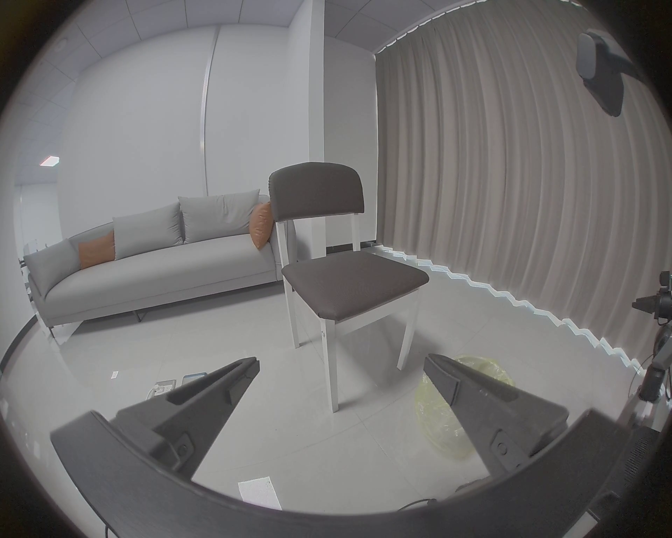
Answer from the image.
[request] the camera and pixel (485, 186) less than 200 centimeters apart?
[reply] Yes.
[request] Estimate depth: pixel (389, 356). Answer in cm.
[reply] About 76.9 centimeters.
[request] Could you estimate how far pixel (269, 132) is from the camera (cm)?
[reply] About 148.1 centimeters.
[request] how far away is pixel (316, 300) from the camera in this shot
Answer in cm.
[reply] About 42.3 centimeters.
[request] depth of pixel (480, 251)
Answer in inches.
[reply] About 51.0 inches.
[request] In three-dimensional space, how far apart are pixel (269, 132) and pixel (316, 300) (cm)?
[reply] About 189.9 centimeters.
